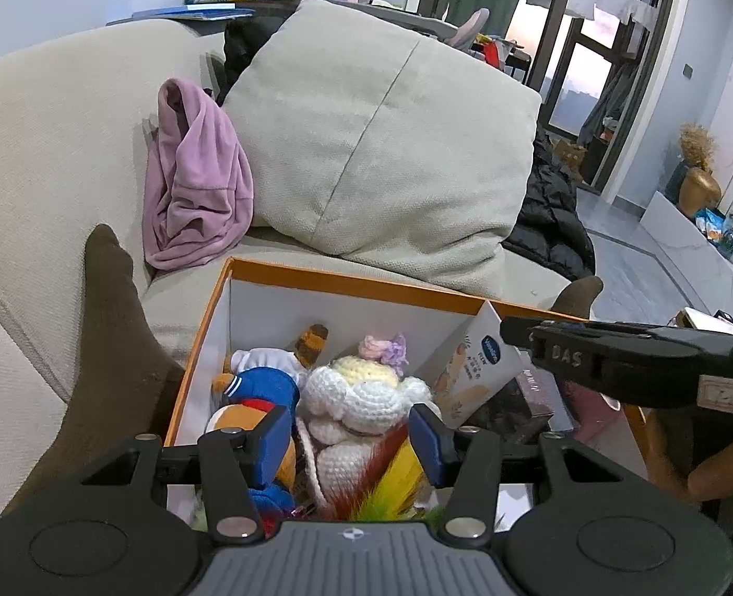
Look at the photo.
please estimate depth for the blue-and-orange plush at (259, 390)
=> 23.2cm.
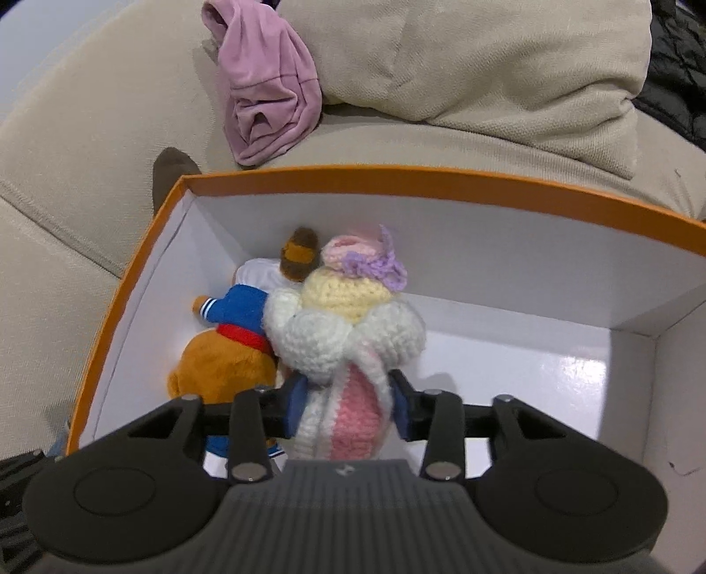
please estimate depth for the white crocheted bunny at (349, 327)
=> 12.8cm.
